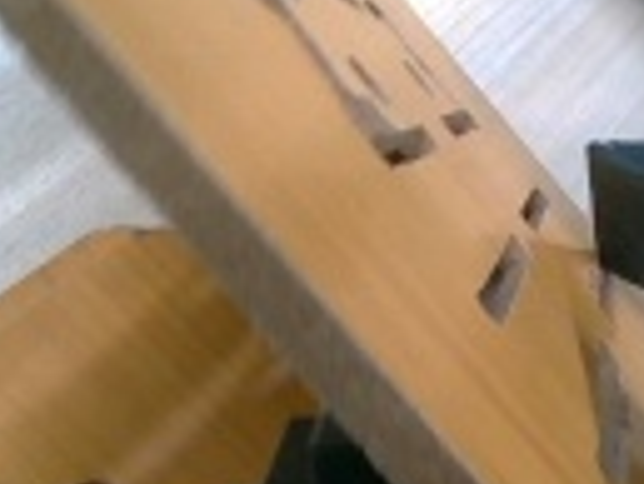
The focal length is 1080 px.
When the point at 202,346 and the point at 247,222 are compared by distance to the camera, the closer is the point at 247,222.
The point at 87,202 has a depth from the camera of 168 mm.
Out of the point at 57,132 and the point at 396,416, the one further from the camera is the point at 57,132.
